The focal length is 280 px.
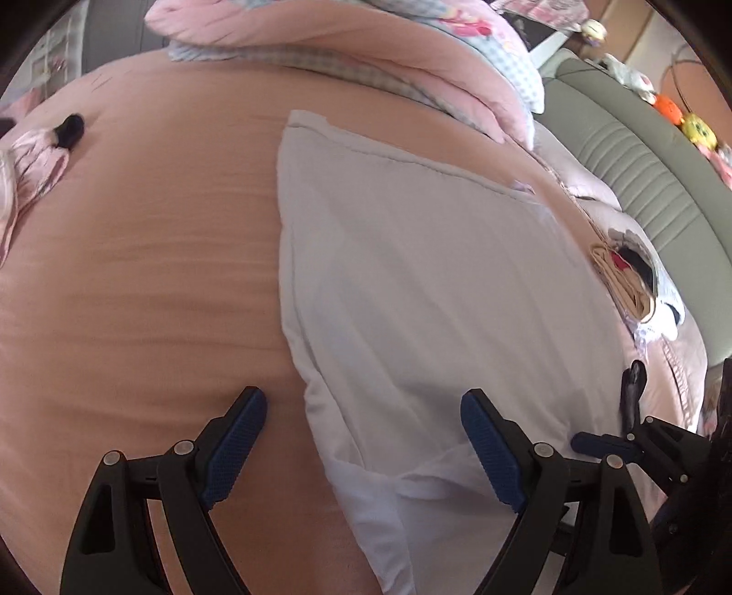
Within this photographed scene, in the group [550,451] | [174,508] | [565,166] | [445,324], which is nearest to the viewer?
[174,508]

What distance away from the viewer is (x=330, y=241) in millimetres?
176

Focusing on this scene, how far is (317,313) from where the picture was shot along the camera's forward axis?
5.77 inches

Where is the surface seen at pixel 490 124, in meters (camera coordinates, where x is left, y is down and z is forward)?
(-0.284, -0.415, 0.474)

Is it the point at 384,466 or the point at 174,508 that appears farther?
the point at 384,466

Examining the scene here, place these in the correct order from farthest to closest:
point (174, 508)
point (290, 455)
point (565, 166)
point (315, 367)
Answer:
point (565, 166) → point (315, 367) → point (290, 455) → point (174, 508)

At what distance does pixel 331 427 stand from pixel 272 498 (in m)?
0.044

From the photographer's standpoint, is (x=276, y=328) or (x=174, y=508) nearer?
(x=174, y=508)

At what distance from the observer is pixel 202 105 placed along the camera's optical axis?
0.257 m

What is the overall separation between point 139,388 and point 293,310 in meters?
0.094

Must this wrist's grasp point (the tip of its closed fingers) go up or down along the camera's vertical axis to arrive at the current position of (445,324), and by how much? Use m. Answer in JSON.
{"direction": "up", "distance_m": 0.026}

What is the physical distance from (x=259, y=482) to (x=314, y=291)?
10.2 centimetres

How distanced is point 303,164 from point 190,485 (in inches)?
9.39

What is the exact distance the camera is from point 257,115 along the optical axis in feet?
0.869

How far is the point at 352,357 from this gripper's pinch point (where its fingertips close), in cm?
1.5

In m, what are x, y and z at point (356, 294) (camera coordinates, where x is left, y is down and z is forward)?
(0.004, -0.009, 0.158)

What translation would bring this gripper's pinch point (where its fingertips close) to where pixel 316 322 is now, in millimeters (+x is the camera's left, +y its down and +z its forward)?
(23, -29, 13)

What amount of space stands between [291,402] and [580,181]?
905 mm

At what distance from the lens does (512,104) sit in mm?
429

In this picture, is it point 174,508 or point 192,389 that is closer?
point 174,508

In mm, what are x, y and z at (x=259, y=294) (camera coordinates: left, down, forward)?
(57, -9, 148)

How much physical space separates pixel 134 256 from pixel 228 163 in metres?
0.121

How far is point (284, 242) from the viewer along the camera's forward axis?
16.7cm

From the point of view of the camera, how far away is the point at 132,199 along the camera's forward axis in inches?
6.03

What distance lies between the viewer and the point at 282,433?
115mm

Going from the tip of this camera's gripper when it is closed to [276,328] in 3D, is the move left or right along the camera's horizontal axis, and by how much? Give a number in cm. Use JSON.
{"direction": "left", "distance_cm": 4.4}

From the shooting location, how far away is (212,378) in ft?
0.385
